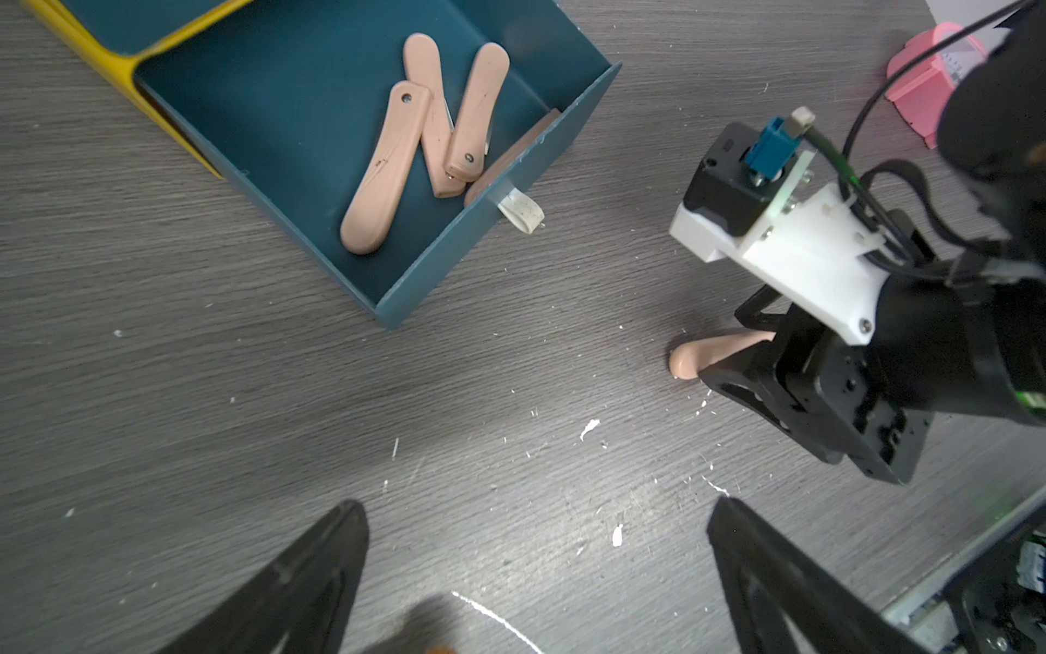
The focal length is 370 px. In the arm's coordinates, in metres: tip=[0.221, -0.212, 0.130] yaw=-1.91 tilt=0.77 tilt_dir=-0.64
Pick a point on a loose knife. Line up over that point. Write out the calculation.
Loose knife: at (694, 356)
Where the gripper would land: (472, 467)
Gap right in the image ≈ 0.140 m
Gap up in the image ≈ 0.062 m
Image right, in the arm's axes = (cos(yaw), sin(yaw)) = (cos(-1.91), sin(-1.91)) = (-0.333, -0.943)
Image up, in the arm's axes = (-sin(yaw), cos(yaw)) = (0.943, -0.333)
Move = gap right · image right + gap up · image up = 0.140 · (-0.333, -0.943) + 0.062 · (0.943, -0.333) = (0.012, -0.153) m
Target = tip + move = (0.221, -0.212) + (0.012, -0.153) = (0.233, -0.365) m
Length of the move = √(0.012² + (-0.153)²) = 0.153 m
Already lined up (within 0.02 m)? 0.153 ≥ 0.02, so no
